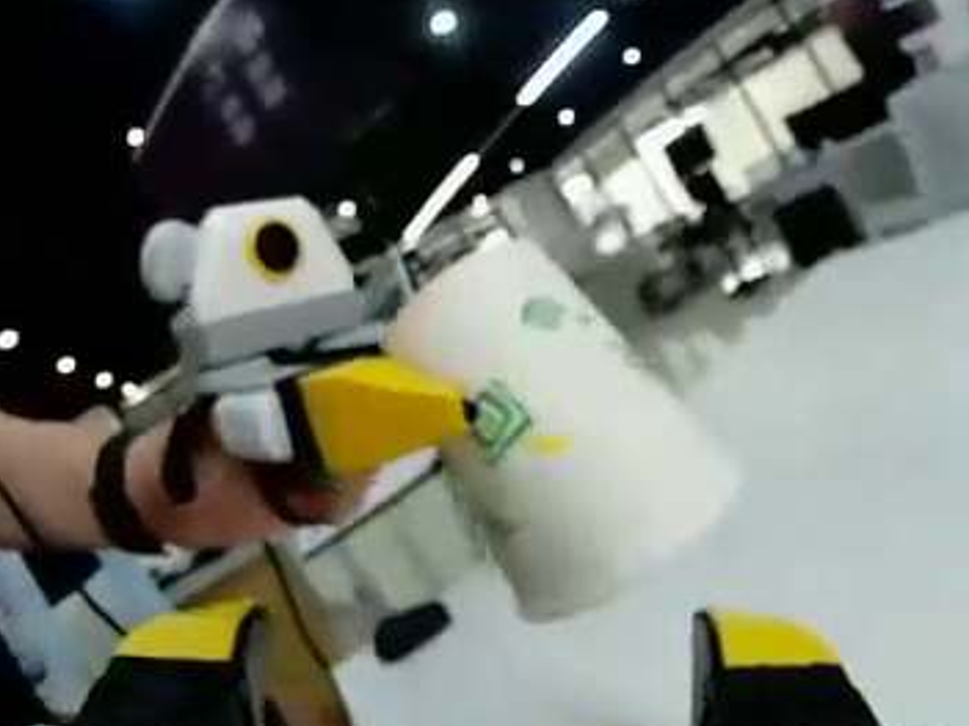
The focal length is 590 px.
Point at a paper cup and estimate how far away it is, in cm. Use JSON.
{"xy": [586, 470], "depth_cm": 12.1}
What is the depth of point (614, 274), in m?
5.306
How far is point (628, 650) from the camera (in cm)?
39.9
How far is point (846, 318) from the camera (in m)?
0.750
